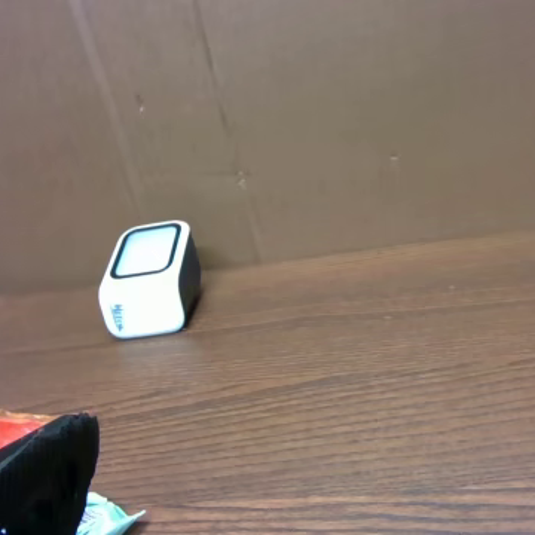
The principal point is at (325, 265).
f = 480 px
1. With axes x right, y up, z backward, give the vector in inches that goes from the camera to the white barcode scanner.
(-7.3, -1.0, -19.8)
2. In the camera frame (x right, y up, z backward), what are the coordinates of the teal packet if the origin is placed at the point where the gripper's fingertips meet? Use inches.
(-5.5, -4.9, -8.4)
